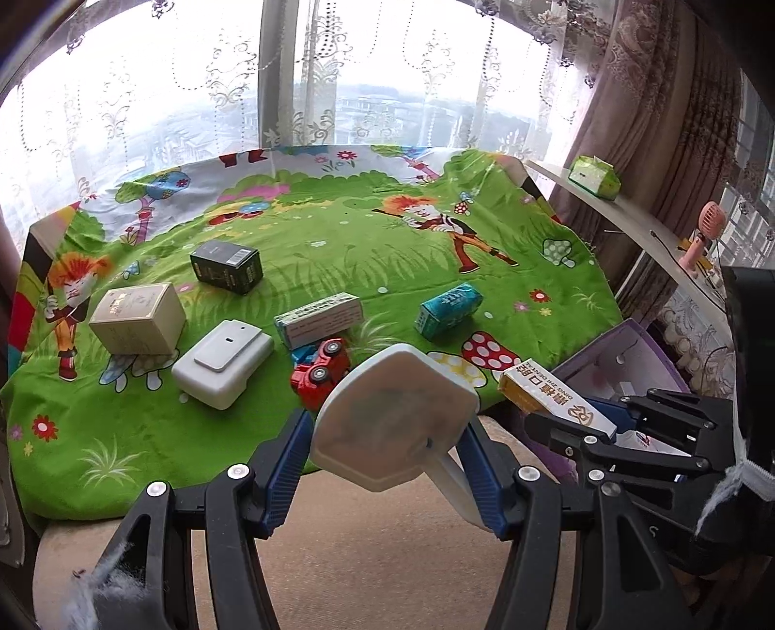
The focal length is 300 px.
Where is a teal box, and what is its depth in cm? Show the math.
Pixel: (448, 310)
Edge pixels: (439, 294), (456, 325)
Apparent size = √((456 - 439)² + (325 - 294)²) = 35 px
Physical size ≈ 3.5 cm
Distance from the camera = focal length · physical size / apparent size = 300 · 3.5 / 35 = 30.0 cm
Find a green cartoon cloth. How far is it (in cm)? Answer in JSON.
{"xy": [339, 252], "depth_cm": 37.1}
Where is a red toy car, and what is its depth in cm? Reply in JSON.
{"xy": [321, 371], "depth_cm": 20.9}
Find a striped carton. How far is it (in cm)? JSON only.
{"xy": [320, 320], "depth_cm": 24.8}
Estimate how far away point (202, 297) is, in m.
0.294
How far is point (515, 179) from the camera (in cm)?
46.9
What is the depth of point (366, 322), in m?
0.296
